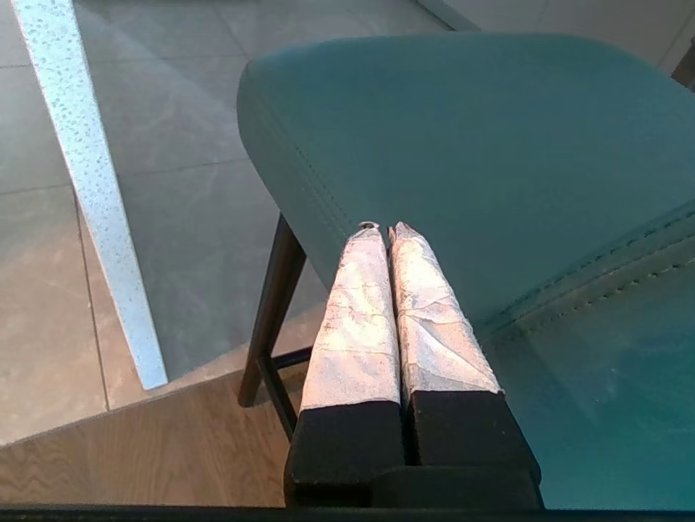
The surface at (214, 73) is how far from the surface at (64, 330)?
The distance from the surface at (64, 330) to the surface at (214, 73) is 1.032 m.
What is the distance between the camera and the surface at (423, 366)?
Along the camera's viewing axis, the surface at (423, 366) is 0.084 m out.
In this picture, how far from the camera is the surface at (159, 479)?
The photo places the surface at (159, 479) at a depth of 0.697 m.
